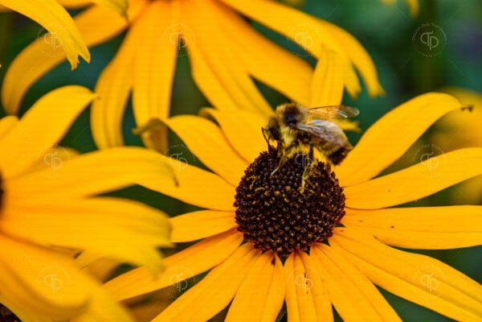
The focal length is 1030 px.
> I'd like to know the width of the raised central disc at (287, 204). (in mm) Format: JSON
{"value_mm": 17}
